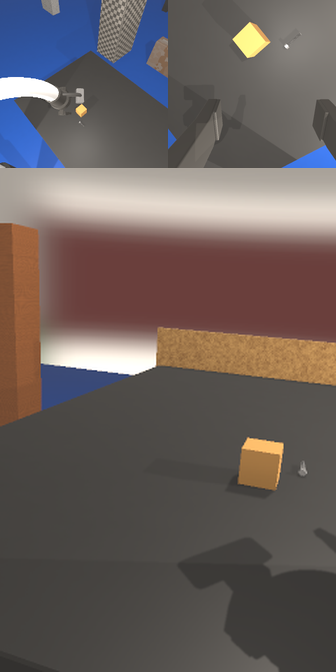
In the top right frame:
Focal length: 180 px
The fingertips would draw even with the block after a forward move of 8.9 in.
The lateral shift required before the jaws line up with the bolt is 2.3 in to the right.
The off-center distance of the block from the gripper centerline is 0.6 in to the left.
In image space, the end effector points at the block after moving up.
